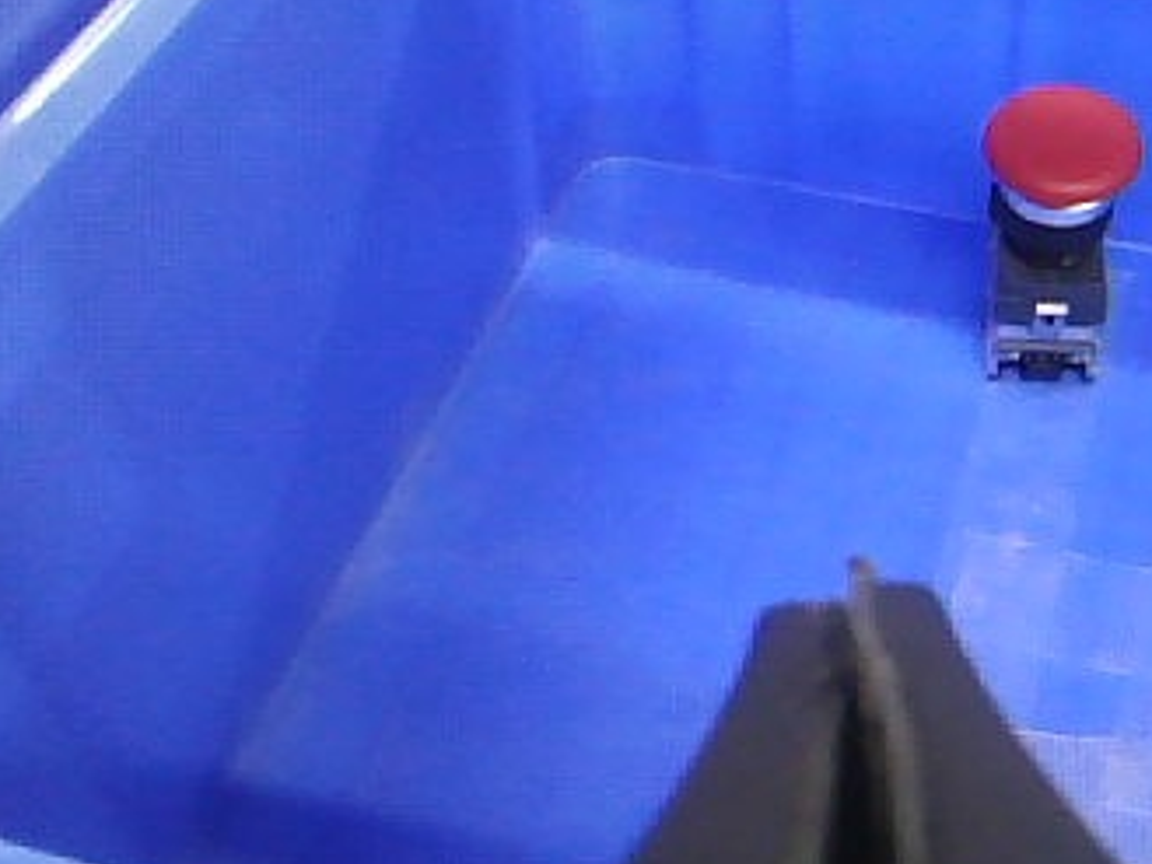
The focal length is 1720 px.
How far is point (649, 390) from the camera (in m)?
0.466
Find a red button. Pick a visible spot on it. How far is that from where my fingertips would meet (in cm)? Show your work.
Where the fingertips would meet: pixel (863, 725), depth ≈ 11.7 cm
Red button: pixel (1062, 145), depth ≈ 41.8 cm
Ahead = object depth − fingertip depth = 41.8 − 11.7 = 30.1 cm
Right of the fingertips ≈ 5.6 cm
Down from the fingertips ≈ -5.8 cm
Straight-line distance = √(ahead² + right² + down²) = √(30.1² + 5.6² + (-5.8)²) = 31.2 cm
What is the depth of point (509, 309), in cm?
48.4
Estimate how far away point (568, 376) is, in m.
0.470
